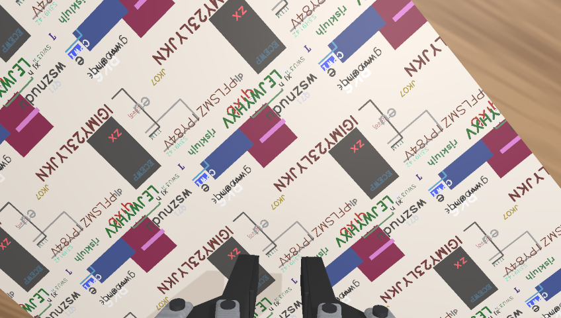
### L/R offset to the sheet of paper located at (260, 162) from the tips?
Left: 0.3 inches.

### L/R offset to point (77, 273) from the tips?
Left: 3.5 inches.

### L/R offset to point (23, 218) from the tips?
Left: 4.3 inches.

